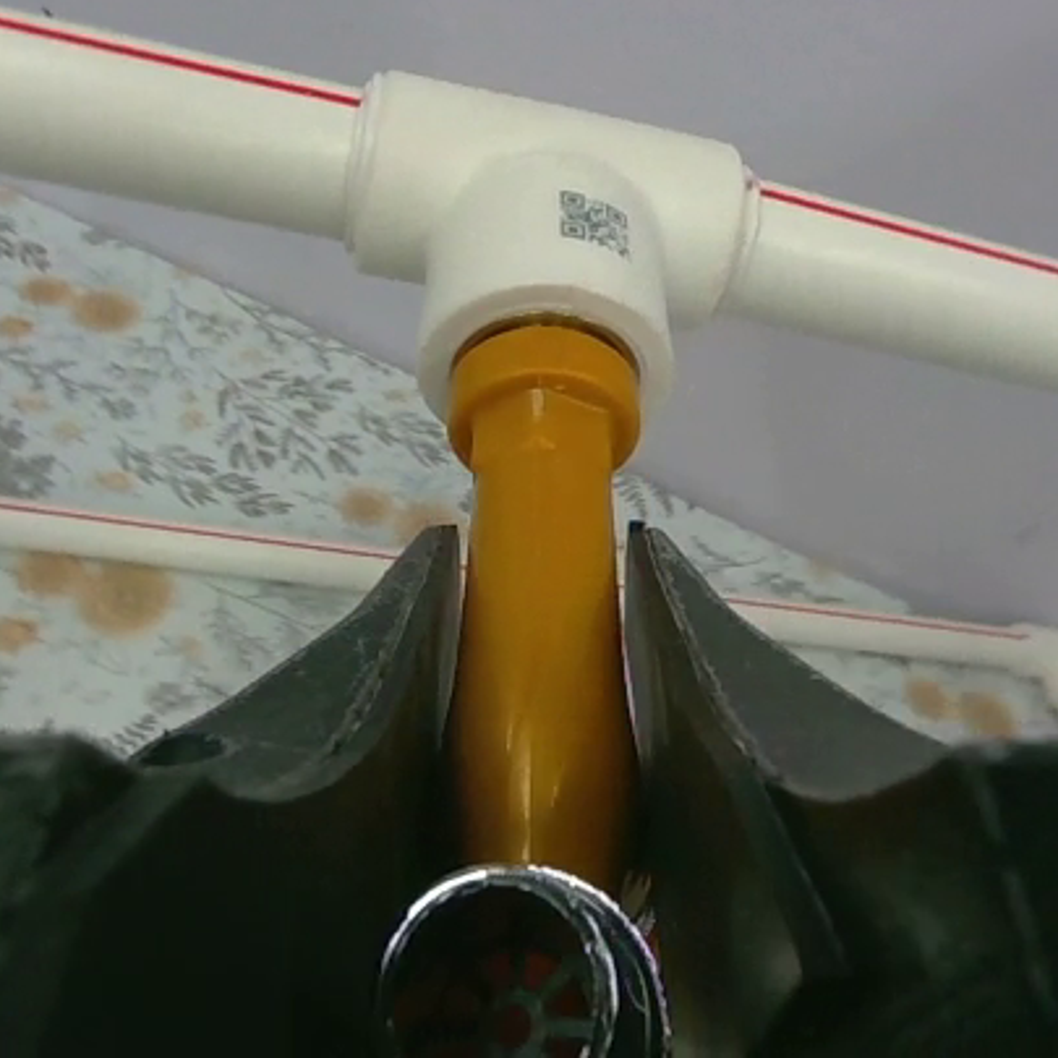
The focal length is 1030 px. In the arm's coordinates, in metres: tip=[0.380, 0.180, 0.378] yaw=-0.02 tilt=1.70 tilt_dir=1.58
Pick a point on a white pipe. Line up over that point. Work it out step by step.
White pipe: at (832, 267)
Spot straight below the gripper: (542, 555)
Gap right in the picture ≈ 0.045 m
Gap up in the picture ≈ 0.052 m
Picture right, in the arm's axes = (cos(yaw), sin(yaw)) = (cos(-0.02), sin(-0.02)) = (1.000, -0.020)
Picture up, in the arm's axes = (-sin(yaw), cos(yaw)) = (0.020, 1.000)
Move = gap right × picture right + gap up × picture up = 0.045 × (1.000, -0.020) + 0.052 × (0.020, 1.000) = (0.046, 0.051) m
New position = tip + move = (0.380, 0.180) + (0.046, 0.051) = (0.426, 0.231) m
Length of the move = √(0.046² + 0.051²) = 0.069 m
Lined up already (within 0.02 m)? 0.069 ≥ 0.02, so no
